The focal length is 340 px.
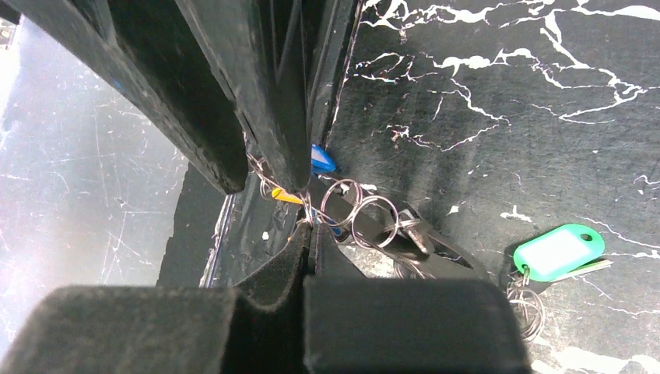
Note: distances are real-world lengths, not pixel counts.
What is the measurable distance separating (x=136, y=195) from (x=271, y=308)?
0.330 meters

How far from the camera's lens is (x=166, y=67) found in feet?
0.283

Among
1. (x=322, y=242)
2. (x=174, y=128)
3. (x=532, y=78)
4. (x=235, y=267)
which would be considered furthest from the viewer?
(x=235, y=267)

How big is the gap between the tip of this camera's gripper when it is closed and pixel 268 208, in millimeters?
123

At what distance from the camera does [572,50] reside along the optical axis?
198 mm

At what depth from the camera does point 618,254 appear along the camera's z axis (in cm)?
17.7

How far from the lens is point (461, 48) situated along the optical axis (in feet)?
0.734

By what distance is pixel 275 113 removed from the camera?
0.273 feet

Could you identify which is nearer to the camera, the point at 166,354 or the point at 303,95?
the point at 166,354

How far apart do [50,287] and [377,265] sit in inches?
13.97

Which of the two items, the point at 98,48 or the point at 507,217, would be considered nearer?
the point at 98,48

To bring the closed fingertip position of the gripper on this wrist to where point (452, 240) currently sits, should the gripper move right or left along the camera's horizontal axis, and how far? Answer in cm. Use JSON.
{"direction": "right", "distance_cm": 8.4}

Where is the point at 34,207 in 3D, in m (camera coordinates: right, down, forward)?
(-0.342, 0.020, 0.386)

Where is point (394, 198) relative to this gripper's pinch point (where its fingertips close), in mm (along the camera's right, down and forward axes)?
(51, -12, 77)

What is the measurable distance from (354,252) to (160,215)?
0.613ft

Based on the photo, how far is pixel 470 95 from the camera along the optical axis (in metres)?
0.217

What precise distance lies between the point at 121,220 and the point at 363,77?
264 millimetres

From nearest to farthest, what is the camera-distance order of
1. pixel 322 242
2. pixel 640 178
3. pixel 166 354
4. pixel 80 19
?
1. pixel 166 354
2. pixel 80 19
3. pixel 322 242
4. pixel 640 178

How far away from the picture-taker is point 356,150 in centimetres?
24.2

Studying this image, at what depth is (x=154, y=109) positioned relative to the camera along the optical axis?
0.086 meters

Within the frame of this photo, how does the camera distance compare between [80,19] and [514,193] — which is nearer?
[80,19]

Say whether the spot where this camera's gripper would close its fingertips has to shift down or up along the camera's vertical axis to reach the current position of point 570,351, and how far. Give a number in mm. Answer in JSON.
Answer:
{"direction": "down", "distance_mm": 68}

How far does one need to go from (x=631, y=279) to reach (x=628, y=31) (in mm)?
137

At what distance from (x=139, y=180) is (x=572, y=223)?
0.347m

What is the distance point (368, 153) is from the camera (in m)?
0.238

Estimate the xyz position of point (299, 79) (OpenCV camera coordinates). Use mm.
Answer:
(-9, -31, 94)

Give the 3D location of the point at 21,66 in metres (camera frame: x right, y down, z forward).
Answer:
(-0.411, -0.164, 0.445)
